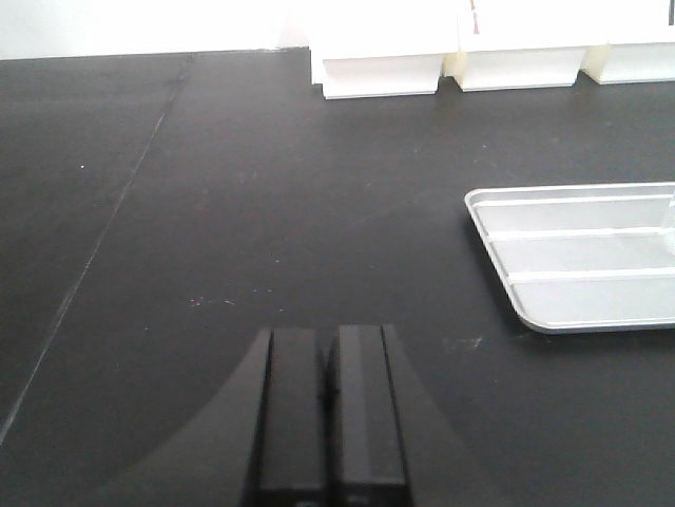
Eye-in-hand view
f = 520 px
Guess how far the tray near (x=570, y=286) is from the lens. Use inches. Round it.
13 in

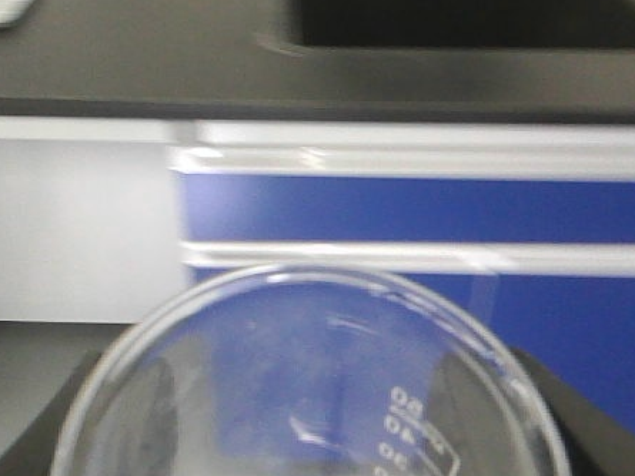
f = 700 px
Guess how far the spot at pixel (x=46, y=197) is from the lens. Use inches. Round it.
52 in

